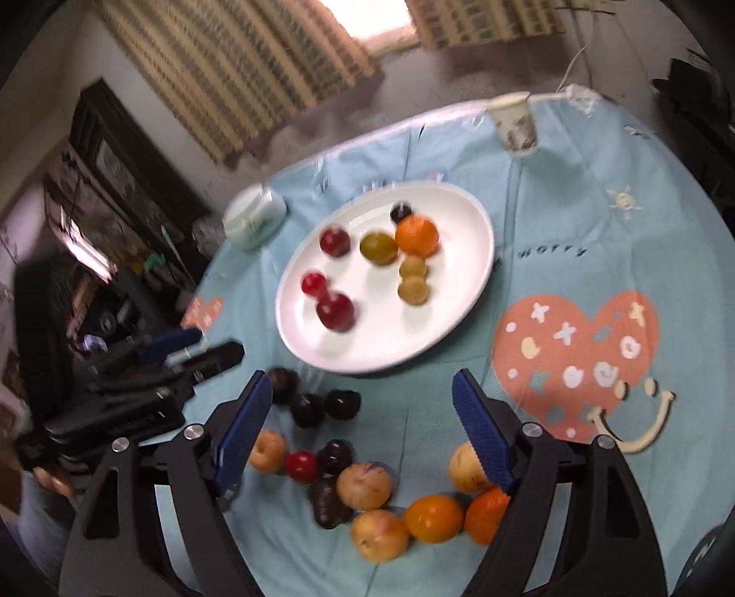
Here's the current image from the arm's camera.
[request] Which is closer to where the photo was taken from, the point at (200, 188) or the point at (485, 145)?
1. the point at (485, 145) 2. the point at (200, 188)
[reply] 1
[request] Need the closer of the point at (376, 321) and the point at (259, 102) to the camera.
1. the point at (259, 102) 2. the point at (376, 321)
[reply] 2
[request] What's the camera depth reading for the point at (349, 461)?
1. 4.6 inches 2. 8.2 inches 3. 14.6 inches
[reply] 2
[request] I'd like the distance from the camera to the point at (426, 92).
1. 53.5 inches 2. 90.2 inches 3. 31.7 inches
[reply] 3
